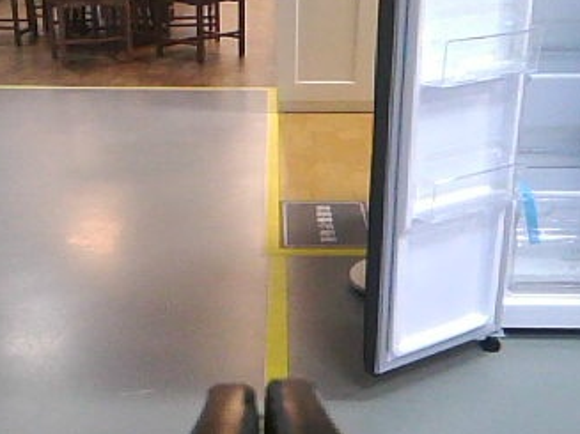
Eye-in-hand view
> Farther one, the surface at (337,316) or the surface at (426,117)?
The surface at (337,316), by depth.
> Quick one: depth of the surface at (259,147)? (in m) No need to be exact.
The depth is 3.7 m.
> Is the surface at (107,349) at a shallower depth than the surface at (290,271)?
Yes
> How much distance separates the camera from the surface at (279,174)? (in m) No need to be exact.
Approximately 3.4 m.
